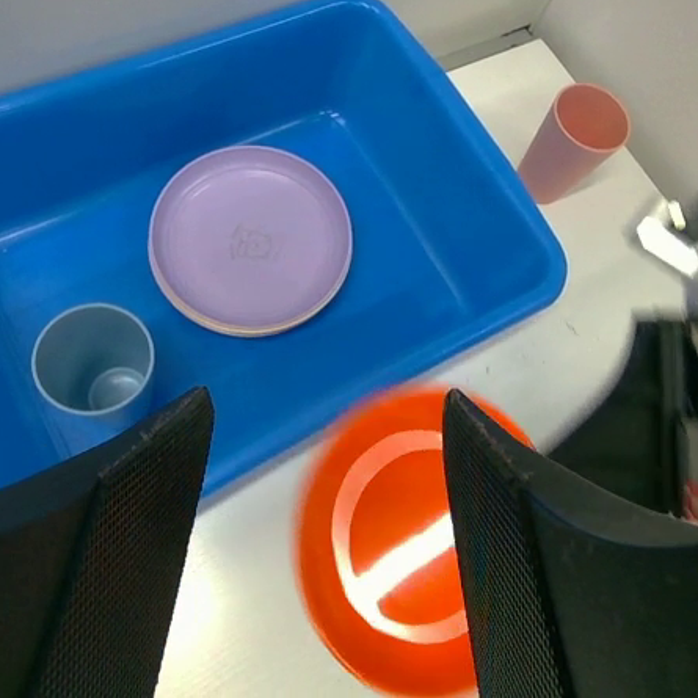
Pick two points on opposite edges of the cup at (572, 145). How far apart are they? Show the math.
Real size ≈ 7.2 cm
Opposite edges: (548, 117), (592, 168)
Size in the image = sqrt((592 - 548)^2 + (168 - 117)^2) = 67 px
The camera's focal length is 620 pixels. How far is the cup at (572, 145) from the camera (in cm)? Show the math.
Distance from the camera = focal length * real size / size in the image = 620 * 7.2 / 67 = 66.6 cm
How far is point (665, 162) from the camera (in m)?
0.799
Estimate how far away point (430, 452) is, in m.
0.335
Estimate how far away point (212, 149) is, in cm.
68.2
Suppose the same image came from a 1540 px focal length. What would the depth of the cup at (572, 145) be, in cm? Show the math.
Distance from the camera = focal length * real size / size in the image = 1540 * 7.2 / 67 = 165.5 cm
